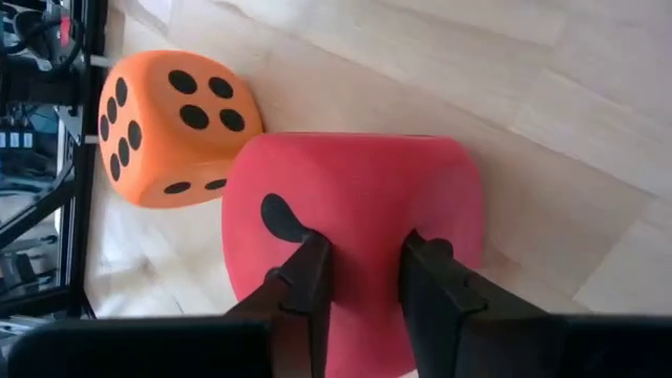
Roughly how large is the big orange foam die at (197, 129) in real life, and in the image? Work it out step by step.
Physical span ≈ 10.4 cm
Edge pixels: (99, 129), (261, 129)
Span in pixels = 261 − 99 = 162 px
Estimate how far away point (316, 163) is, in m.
0.10
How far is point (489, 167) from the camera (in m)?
0.14
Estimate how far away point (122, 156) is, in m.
0.20
